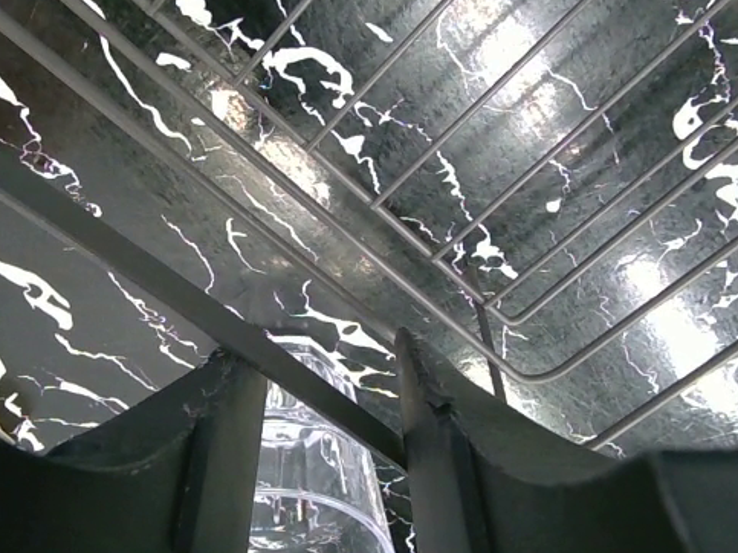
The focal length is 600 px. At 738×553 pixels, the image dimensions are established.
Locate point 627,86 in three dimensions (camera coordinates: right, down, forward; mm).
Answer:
(90, -67, 210)

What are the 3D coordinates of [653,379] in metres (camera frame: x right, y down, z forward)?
(0.135, 0.049, 0.290)

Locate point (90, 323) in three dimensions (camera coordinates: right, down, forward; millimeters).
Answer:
(-117, 20, 245)

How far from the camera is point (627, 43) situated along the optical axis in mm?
205

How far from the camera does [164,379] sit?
0.867 feet

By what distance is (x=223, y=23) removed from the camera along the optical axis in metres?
0.189

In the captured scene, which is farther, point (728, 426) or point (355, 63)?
point (728, 426)

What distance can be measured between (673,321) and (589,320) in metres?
0.039

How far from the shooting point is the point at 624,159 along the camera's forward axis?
22.8 centimetres

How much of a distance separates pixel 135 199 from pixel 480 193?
0.131m

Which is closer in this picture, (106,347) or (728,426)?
(106,347)

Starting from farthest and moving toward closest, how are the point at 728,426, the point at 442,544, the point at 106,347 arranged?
the point at 728,426
the point at 106,347
the point at 442,544

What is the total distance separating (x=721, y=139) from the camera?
8.94 inches

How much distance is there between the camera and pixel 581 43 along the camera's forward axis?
204 mm

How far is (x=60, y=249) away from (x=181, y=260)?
4.7cm

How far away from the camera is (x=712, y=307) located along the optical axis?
0.883 feet

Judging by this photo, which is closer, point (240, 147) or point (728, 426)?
point (240, 147)

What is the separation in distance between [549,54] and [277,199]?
109mm

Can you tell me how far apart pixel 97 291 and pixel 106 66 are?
0.299 ft

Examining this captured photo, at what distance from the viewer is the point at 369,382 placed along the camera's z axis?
0.275m

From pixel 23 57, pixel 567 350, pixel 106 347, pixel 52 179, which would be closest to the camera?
pixel 23 57

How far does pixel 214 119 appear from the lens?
20.5 cm

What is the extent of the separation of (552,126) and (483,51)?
3.9 centimetres
